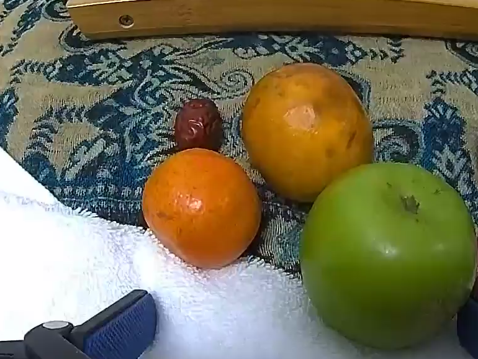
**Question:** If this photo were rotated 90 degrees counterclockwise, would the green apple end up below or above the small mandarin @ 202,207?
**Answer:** above

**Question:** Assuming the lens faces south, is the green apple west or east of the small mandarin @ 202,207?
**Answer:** west

